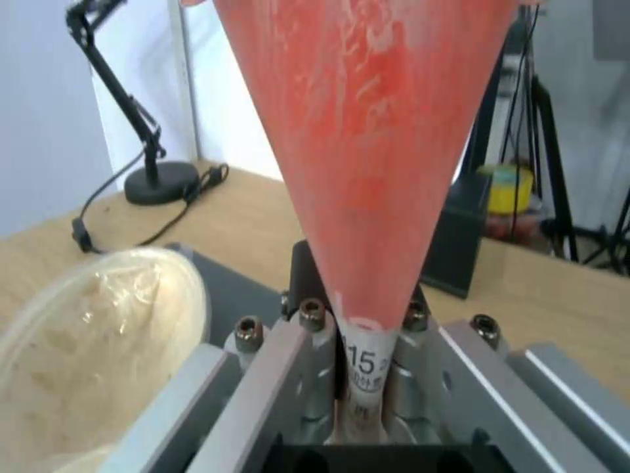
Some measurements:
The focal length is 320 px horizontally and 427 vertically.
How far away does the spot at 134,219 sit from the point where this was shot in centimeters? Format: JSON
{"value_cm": 55.2}
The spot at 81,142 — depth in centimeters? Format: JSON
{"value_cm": 89.8}
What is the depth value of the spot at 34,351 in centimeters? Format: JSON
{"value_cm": 24.4}
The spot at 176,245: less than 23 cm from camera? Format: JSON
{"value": false}
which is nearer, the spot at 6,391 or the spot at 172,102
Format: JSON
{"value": "spot at 6,391"}
